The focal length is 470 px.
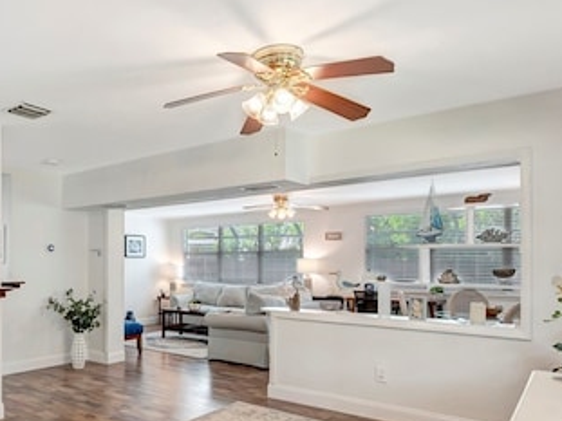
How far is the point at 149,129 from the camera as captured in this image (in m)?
4.02

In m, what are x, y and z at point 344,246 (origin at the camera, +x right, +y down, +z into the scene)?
(1.06, 0.73, 9.38)

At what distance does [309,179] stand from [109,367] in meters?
3.30

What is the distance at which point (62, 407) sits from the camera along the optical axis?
3.70 m

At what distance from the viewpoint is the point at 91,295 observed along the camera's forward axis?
580 centimetres

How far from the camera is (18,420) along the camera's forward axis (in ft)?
10.8

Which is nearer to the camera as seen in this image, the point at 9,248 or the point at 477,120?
the point at 477,120

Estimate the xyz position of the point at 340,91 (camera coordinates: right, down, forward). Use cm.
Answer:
(34, -77, 344)

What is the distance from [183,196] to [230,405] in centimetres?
217

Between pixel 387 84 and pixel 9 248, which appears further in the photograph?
pixel 9 248

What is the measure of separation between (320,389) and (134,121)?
9.30 ft

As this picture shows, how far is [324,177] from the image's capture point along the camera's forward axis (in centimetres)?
451

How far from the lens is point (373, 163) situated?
428cm

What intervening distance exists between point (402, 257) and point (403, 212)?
0.79 metres

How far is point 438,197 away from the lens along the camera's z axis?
8717 millimetres

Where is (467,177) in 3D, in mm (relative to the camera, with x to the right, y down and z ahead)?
(2401, -378, 7393)

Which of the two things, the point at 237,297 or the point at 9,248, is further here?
the point at 237,297

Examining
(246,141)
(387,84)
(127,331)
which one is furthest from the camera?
(127,331)

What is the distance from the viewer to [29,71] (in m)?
2.67

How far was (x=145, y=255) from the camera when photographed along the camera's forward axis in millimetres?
9769

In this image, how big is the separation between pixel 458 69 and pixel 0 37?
8.51ft

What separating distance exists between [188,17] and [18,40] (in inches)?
35.6

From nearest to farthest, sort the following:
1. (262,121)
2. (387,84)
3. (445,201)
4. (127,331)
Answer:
(262,121), (387,84), (127,331), (445,201)
